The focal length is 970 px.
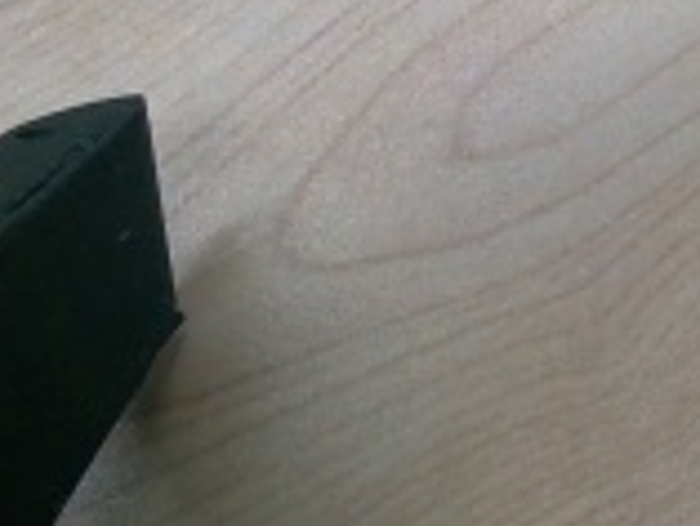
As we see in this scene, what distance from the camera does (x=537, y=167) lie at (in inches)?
4.08

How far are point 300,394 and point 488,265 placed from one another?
0.023 meters

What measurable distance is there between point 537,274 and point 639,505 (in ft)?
0.082

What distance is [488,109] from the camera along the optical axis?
0.107 meters

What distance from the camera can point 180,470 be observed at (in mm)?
100

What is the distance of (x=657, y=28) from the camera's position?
0.350ft

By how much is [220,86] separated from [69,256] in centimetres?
4.1

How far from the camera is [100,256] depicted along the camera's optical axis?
0.082 metres

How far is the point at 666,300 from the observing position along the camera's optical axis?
9.7cm

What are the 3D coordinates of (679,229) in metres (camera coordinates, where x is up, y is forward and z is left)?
(0.003, 0.099, -0.035)

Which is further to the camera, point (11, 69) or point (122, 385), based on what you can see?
point (11, 69)

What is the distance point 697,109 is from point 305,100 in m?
0.044

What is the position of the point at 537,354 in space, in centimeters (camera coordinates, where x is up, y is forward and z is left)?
(-0.9, 9.7, -1.9)

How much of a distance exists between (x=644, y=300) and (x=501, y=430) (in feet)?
0.065

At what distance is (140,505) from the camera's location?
9.9cm

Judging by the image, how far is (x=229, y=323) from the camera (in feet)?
0.340

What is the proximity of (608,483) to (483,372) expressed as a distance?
0.053 feet

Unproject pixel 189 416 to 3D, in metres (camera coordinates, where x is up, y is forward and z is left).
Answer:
(-0.015, 0.101, 0.015)

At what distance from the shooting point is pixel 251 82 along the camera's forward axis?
0.112 meters
